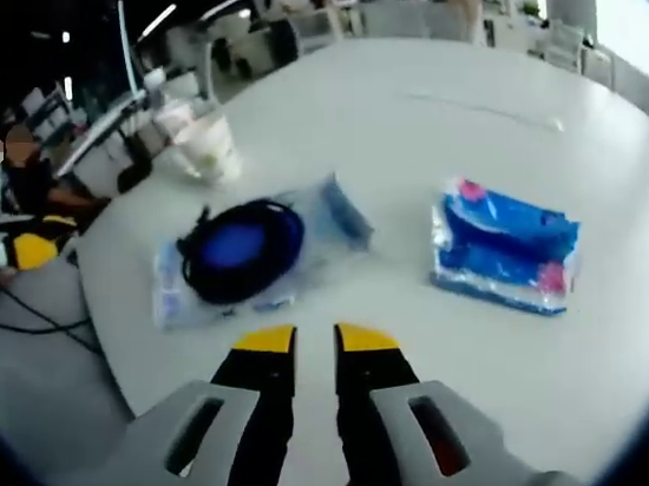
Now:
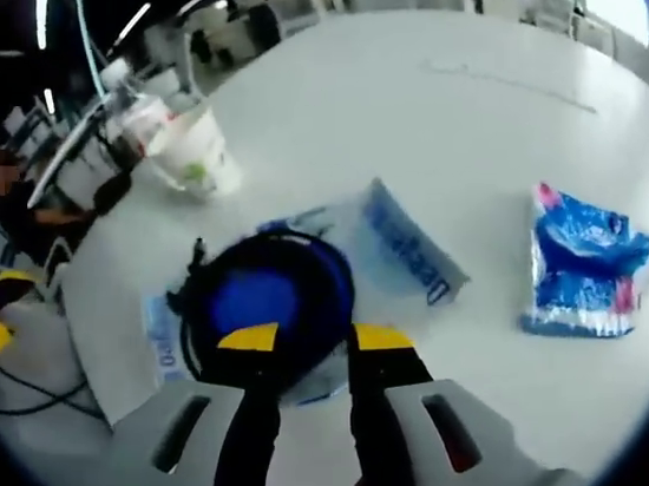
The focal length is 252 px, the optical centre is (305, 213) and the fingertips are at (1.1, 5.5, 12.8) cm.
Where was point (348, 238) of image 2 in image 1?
[307, 209]
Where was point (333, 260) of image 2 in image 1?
[294, 221]
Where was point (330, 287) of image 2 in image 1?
[287, 236]
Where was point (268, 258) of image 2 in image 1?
[250, 218]
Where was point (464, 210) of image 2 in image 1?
[396, 198]
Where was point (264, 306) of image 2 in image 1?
[242, 247]
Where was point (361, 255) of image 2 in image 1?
[313, 219]
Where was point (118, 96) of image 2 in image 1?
[155, 98]
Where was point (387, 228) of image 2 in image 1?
[330, 202]
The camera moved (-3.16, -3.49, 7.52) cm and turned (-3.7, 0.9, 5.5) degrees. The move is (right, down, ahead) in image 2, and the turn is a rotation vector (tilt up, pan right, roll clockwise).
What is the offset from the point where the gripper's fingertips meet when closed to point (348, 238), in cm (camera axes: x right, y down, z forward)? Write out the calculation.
Match in image 1: (307, 209)
Lens distortion: small
With the camera's turn undone = (307, 209) rotated by (3.7, -0.9, -5.5) degrees = (302, 193)
Shift in x = 302 - 348 = -46 px
Pixels from centre = 302 - 305 = -3 px
Depth = (focal length × move right - pixels from centre × move ahead) / shift = (252 × (-3.16) - (-3) × 7.52) / (-46) = (-796.32 - (-22.56)) / (-46) = -773.76 / (-46) = 16.8 cm
Right of the camera = (x - centre x) × depth / focal length = (348 - 305) × 16.8 / 252 = 2.9 cm
Down from the camera = (y - centre y) × depth / focal length = (238 - 213) × 16.8 / 252 = 1.7 cm
From the fingertips = (right, down, depth) - fingertips = (2.9, 1.7, 16.8) - (1.1, 5.5, 12.8) = (1.8, -3.8, 4.0) cm
Between the fingers? no
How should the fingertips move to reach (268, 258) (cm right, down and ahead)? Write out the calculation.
Match in image 1: (250, 218)
Lens distortion: small
With the camera's turn undone = (250, 218) rotated by (3.7, -0.9, -5.5) degrees = (246, 207)
Shift in y = 207 - 258 = -51 px
Pixels from centre = 207 - 213 = -6 px
Depth = (focal length × move down - pixels from centre × move ahead) / shift = (252 × (-3.49) - (-6) × 7.52) / (-51) = (-879.48 - (-45.12)) / (-51) = -834.36 / (-51) = 16.4 cm
Right of the camera = (x - centre x) × depth / focal length = (268 - 305) × 16.4 / 252 = -2.4 cm
Down from the camera = (y - centre y) × depth / focal length = (258 - 213) × 16.4 / 252 = 2.9 cm
From the fingertips = (right, down, depth) - fingertips = (-2.4, 2.9, 16.4) - (1.1, 5.5, 12.8) = (-3.5, -2.6, 3.6) cm
Between the fingers? no
